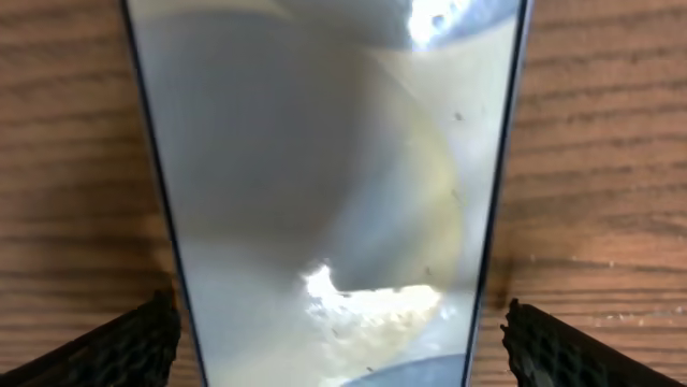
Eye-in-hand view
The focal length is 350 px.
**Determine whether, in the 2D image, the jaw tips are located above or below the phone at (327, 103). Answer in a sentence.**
The jaw tips appear below the phone at (327, 103) in the 2D image.

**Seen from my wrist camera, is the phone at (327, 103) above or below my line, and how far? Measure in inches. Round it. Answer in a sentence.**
The up/down offset of the phone at (327, 103) from the tool axis, in the gripper's frame, is 2 inches up.

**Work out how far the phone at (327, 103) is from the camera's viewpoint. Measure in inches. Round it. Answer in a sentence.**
The phone at (327, 103) is at a depth of 3 inches.

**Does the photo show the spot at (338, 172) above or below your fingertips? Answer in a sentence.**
In the photo, the spot at (338, 172) is above the fingertips.

